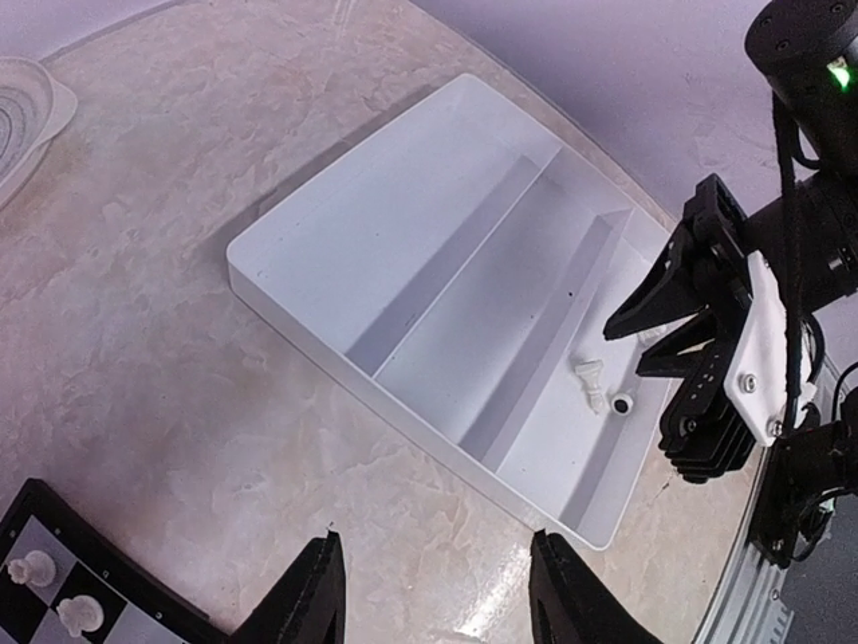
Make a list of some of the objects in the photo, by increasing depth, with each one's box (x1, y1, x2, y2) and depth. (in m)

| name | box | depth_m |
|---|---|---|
| white plastic peg | [56, 596, 105, 637] | 0.140 |
| white compartment tray | [228, 75, 668, 549] | 0.318 |
| white plastic peg | [574, 360, 606, 415] | 0.320 |
| white plastic peg | [637, 325, 668, 347] | 0.344 |

